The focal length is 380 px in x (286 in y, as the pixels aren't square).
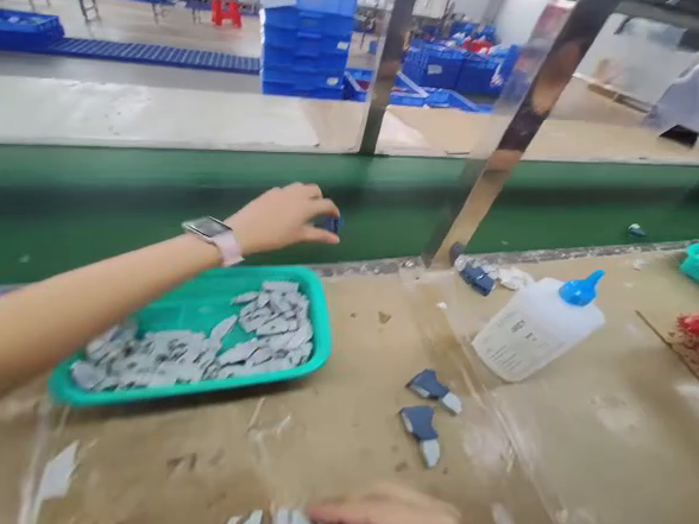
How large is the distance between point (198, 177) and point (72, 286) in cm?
48.8

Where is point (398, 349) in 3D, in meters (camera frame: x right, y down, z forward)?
(0.058, 0.126, 0.459)

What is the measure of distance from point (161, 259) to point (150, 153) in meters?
0.556

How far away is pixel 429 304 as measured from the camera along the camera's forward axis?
0.509 meters

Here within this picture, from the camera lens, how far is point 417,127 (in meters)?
0.979

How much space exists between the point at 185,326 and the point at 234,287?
7.1 centimetres

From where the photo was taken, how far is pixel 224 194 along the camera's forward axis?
69.9cm

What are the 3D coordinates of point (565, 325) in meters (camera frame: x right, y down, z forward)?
(0.193, 0.074, 0.340)

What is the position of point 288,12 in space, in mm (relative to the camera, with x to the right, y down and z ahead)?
(-281, -1459, 1474)

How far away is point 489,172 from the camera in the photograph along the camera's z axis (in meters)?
0.377

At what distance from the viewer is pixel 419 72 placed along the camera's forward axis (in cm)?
310.5

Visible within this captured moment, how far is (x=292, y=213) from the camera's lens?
0.405m

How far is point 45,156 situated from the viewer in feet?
2.307

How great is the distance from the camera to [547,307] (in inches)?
13.62

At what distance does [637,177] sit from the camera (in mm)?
1131
